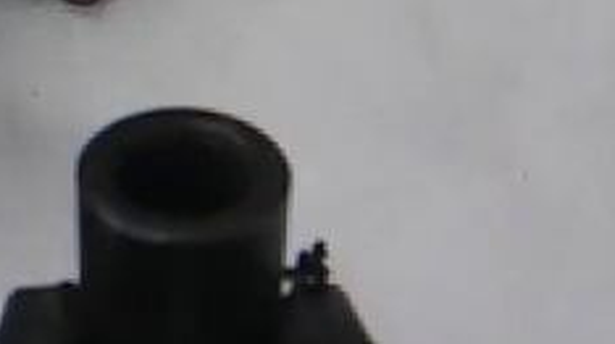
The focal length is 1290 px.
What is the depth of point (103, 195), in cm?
10.1
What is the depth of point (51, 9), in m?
0.423
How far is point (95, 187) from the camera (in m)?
0.102
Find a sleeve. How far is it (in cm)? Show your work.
Pixel: (185, 250)
Endpoints: (80, 316), (274, 316)
Apparent span = 274 - 80 = 194 px
Actual span ~ 1.6 cm
Depth = focal length * actual span / apparent span = 1290 * 1.6 / 194 = 10.6 cm
